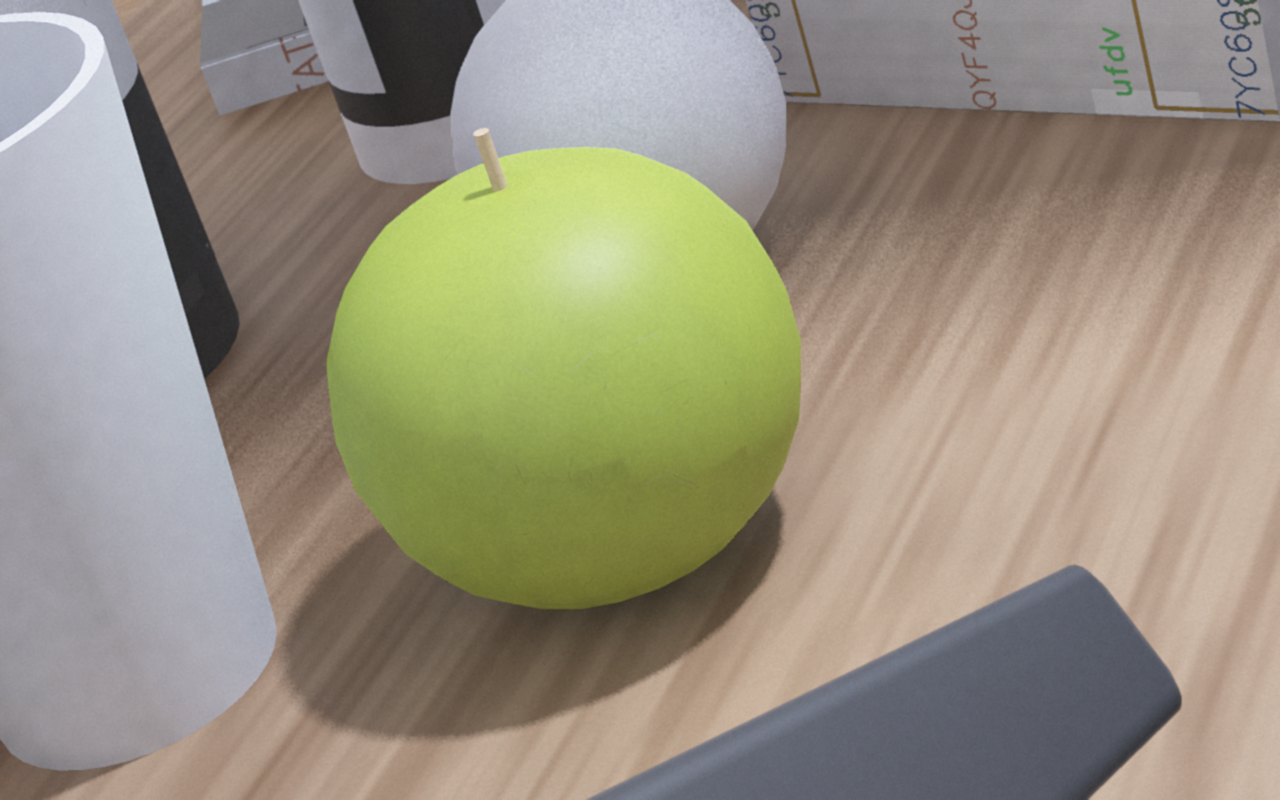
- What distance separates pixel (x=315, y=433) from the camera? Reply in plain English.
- Its depth is about 21.7 in.
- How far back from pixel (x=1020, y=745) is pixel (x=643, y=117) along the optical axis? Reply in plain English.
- By about 11.0 in.
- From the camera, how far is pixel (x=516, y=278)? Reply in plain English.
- Around 17.0 in.
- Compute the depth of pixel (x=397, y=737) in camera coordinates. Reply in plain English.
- 17.9 in, roughly.
